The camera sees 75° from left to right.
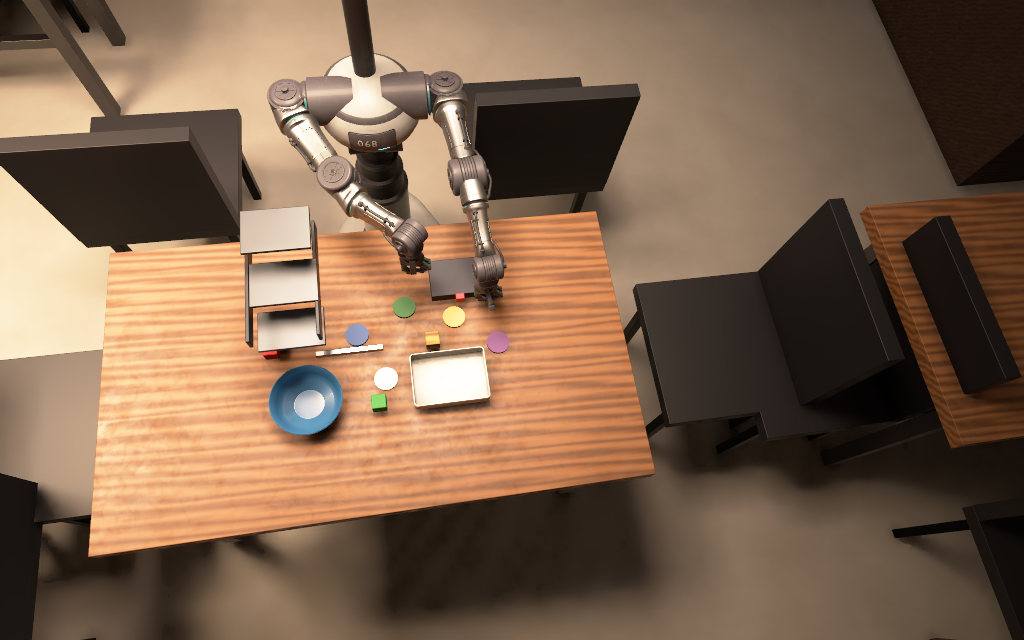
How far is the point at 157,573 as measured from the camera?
2.066m

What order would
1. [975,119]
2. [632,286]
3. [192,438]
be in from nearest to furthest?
[192,438] < [632,286] < [975,119]

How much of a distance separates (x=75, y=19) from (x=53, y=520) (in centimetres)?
211.7

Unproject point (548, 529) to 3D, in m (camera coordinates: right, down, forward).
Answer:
(0.121, 0.697, 2.224)

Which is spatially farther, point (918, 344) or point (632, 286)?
point (632, 286)

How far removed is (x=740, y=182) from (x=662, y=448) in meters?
1.214

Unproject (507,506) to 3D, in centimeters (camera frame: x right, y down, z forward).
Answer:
(-1.5, 62.5, 223.9)

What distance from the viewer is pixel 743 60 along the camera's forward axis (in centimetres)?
308.4

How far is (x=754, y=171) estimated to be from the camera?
2853 millimetres

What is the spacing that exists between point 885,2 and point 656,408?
94.13 inches

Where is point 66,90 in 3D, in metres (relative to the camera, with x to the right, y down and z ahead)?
(-1.789, -0.922, 2.684)

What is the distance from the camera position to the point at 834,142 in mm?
2953

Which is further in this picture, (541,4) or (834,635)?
(541,4)

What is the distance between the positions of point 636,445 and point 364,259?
0.824 meters

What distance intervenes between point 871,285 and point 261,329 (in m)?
1.454

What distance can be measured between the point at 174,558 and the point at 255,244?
4.179ft

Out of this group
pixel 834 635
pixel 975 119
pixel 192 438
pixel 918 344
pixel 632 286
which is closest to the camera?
pixel 192 438

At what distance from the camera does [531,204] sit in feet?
8.819

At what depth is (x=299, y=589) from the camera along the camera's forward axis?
6.844 ft

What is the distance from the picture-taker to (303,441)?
5.022 feet

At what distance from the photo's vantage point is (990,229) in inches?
76.28

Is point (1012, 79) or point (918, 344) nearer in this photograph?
point (918, 344)

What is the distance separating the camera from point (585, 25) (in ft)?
10.083
